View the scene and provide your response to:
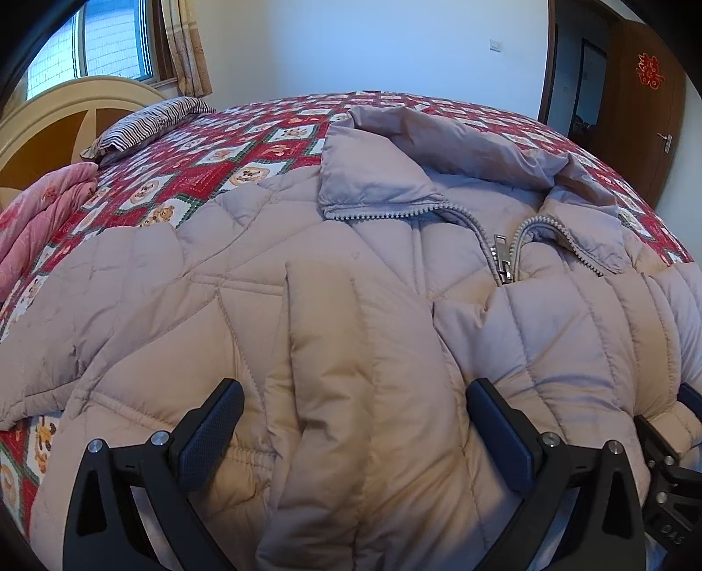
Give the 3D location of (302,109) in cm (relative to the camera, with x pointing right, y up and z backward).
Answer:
(-13.6, 51.5, -58.0)

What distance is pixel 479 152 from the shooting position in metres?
0.18

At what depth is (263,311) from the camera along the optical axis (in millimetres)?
120

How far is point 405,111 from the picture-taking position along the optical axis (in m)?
0.18

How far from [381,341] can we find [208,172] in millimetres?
349

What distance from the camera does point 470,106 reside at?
74.0 centimetres

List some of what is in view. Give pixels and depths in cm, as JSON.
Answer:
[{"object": "puffy jacket", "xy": [351, 308], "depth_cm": 10.4}, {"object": "bed", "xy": [246, 145], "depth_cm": 36.8}]

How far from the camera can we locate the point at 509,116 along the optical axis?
68.0 cm

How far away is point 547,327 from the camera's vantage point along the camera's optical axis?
0.11 metres

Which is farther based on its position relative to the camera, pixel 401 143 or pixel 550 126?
pixel 550 126

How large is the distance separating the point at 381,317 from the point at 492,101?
221.8 cm

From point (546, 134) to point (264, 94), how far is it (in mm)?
1854

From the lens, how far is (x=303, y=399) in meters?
0.08

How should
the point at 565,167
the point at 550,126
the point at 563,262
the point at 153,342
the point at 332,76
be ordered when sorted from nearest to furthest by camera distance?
the point at 153,342 → the point at 563,262 → the point at 565,167 → the point at 332,76 → the point at 550,126

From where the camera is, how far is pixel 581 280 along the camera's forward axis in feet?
0.43

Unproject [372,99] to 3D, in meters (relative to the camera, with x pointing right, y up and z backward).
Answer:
(0.064, 0.666, -0.706)

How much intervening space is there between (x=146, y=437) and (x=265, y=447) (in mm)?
53

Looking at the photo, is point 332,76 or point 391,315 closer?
point 391,315
